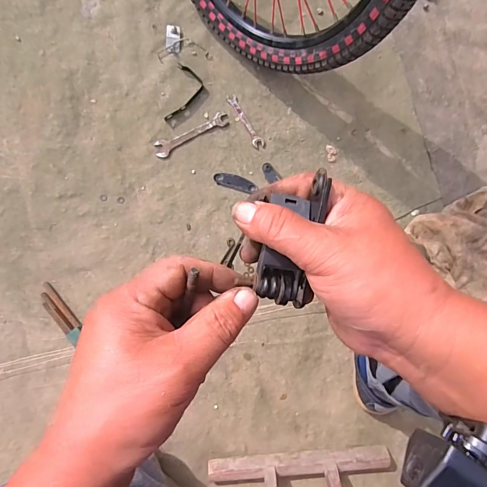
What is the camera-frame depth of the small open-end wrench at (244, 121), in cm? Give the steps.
Edge pixels: (229, 96), (262, 149)
Physical size across the view ≈ 12.2 cm
Apparent size = √((262 - 229)² + (149 - 96)²) = 62 px
Focal length ≈ 360 px
Depth = focal length · physical size / apparent size = 360 · 12.2 / 62 = 70.8 cm
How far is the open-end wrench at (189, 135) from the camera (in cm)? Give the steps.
Edge pixels: (155, 150), (227, 116)
Physical size across the view ≈ 15.2 cm
Apparent size = √((227 - 155)² + (150 - 116)²) = 80 px
Depth = focal length · physical size / apparent size = 360 · 15.2 / 80 = 68.4 cm
